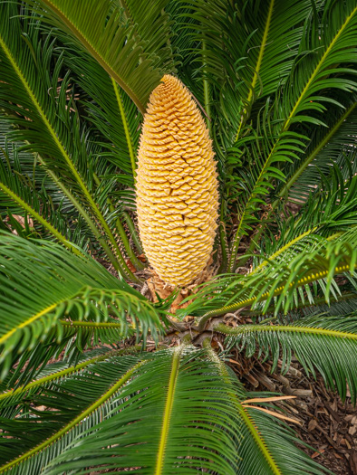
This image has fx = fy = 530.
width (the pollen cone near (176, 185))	0.178 m
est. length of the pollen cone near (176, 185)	0.469 m
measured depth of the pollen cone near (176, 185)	1.166 m
